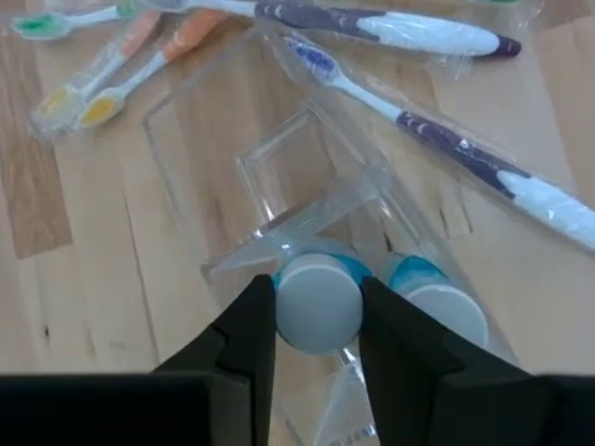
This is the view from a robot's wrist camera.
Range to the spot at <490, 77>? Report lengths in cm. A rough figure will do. The camera is 18 cm from the spot at <490, 77>.
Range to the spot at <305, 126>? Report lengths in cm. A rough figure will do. The camera is 20 cm from the spot at <305, 126>.
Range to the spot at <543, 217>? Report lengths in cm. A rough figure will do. The camera is 17 cm from the spot at <543, 217>.
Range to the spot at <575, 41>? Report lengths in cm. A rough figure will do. The camera is 18 cm from the spot at <575, 41>.
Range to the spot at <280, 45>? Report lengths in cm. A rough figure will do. The camera is 21 cm from the spot at <280, 45>.
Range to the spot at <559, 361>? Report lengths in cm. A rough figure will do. The camera is 18 cm from the spot at <559, 361>.
